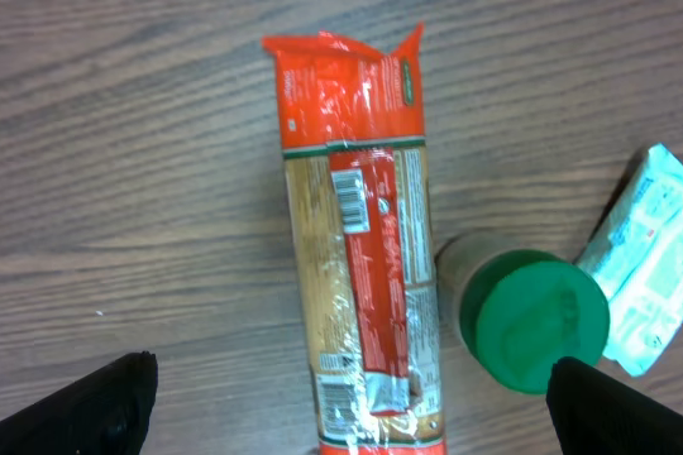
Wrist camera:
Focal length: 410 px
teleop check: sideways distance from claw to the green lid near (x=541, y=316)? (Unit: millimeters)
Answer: 86 mm to the right
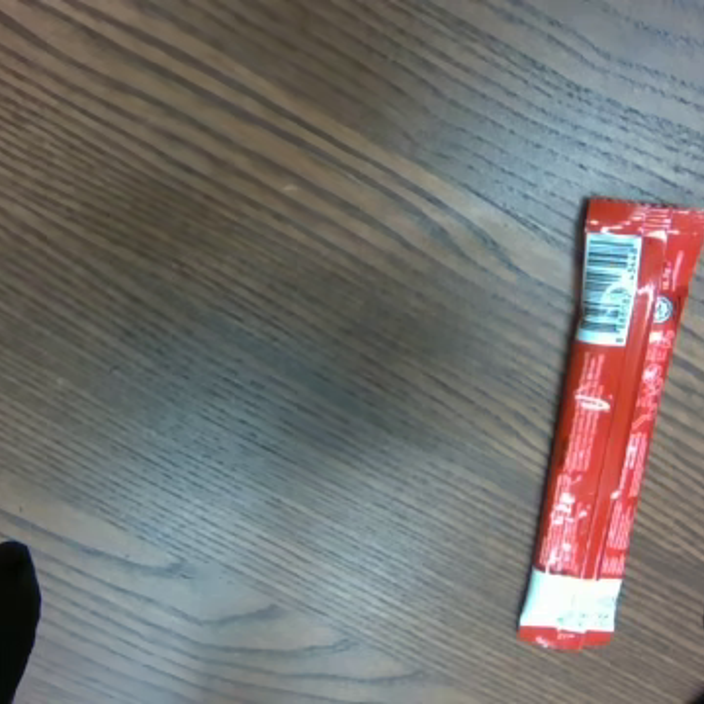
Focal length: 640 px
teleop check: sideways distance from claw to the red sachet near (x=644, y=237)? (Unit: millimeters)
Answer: 84 mm to the right
